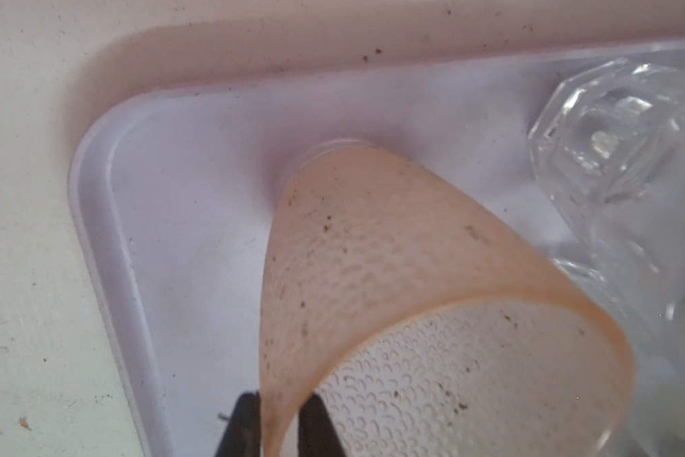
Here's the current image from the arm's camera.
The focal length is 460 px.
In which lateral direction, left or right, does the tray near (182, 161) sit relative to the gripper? Left.
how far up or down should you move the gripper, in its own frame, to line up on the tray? 2.3 cm up.
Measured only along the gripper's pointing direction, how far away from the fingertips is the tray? Approximately 7.1 cm.
